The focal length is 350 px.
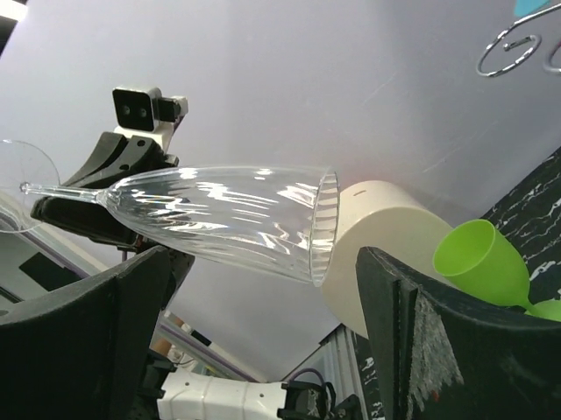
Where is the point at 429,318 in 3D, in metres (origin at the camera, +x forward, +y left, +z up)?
(0.082, -0.036, -0.025)

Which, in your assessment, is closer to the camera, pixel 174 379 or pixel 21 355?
pixel 21 355

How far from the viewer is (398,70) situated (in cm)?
64.4

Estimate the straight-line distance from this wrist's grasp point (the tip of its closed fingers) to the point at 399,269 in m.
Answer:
0.060

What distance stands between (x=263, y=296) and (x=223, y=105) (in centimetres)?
44.2

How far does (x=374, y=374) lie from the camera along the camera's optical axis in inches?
24.96

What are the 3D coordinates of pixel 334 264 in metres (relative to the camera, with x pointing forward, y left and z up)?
(0.524, -0.081, -0.078)

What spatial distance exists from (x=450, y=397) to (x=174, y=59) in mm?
724

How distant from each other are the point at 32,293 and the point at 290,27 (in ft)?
10.264

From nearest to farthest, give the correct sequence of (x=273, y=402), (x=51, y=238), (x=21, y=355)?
1. (x=21, y=355)
2. (x=273, y=402)
3. (x=51, y=238)

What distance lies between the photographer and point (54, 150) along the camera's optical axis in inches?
29.33

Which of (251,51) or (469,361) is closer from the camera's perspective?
(469,361)

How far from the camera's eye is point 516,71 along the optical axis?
0.629m

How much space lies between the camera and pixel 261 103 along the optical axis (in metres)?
0.681

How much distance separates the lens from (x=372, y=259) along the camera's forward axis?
0.421 ft

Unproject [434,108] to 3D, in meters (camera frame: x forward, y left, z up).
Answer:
(0.660, -0.295, 0.203)

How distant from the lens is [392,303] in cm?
10.7

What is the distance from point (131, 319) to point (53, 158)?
0.804 m

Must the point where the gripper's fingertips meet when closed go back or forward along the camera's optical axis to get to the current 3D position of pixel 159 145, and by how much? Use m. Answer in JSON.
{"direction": "forward", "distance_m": 0.178}

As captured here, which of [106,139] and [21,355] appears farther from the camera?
[106,139]

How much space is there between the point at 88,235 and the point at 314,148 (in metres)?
0.505

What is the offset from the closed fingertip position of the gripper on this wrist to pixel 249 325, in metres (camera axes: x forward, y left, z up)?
(0.707, 0.071, -0.264)

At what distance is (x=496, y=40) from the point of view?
2.018 ft

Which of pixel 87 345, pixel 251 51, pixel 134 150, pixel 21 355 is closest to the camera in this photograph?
pixel 21 355

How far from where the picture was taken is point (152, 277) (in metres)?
0.126

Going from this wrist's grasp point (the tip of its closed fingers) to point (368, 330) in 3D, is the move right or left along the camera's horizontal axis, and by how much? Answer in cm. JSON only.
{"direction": "right", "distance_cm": 4.2}
